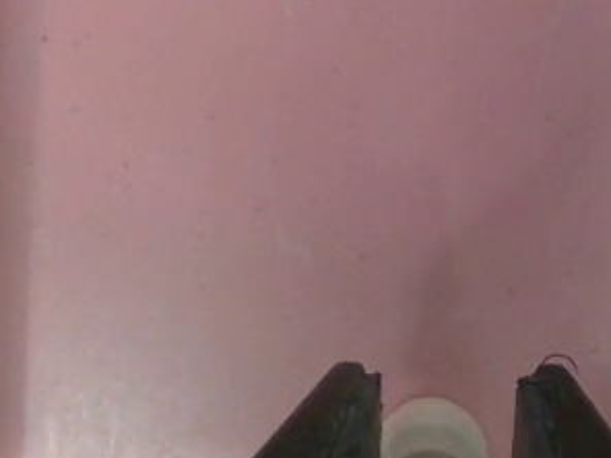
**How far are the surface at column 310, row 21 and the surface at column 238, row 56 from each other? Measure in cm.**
about 1.0 cm

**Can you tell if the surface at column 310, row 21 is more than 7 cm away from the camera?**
yes

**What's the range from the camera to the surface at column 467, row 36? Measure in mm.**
about 100 mm

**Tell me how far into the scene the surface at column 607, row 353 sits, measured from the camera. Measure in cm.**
about 10.6 cm

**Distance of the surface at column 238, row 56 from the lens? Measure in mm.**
about 105 mm

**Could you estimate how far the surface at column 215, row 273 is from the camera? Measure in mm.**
about 112 mm

